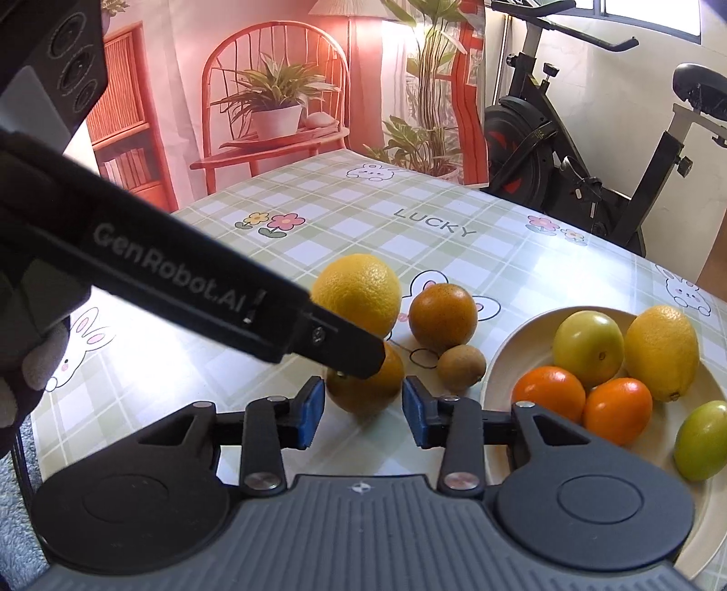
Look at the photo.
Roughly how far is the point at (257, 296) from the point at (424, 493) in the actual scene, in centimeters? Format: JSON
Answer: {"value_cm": 5.2}
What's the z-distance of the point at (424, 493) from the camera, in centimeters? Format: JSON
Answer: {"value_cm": 5.3}
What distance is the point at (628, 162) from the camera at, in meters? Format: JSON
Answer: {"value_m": 0.861}
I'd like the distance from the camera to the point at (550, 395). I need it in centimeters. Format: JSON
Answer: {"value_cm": 14.3}
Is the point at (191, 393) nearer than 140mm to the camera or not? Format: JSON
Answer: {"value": false}
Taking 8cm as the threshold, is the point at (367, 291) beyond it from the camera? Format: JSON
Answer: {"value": true}
